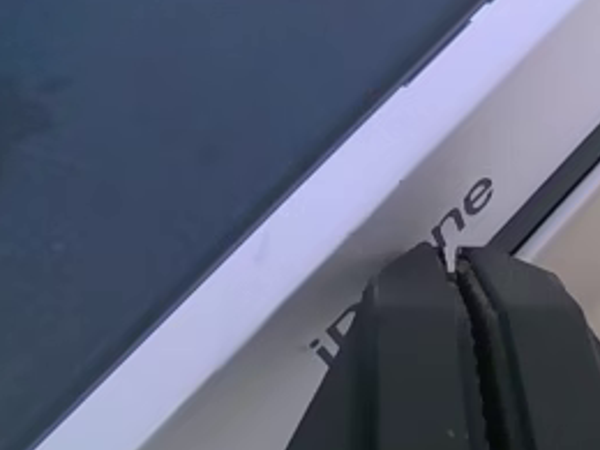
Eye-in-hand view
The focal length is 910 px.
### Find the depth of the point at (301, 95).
~9.7 centimetres

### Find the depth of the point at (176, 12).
~10.7 centimetres

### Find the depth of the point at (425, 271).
~8.7 centimetres

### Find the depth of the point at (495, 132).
~9.5 centimetres

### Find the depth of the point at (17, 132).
~10.6 centimetres

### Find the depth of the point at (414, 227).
~9.4 centimetres

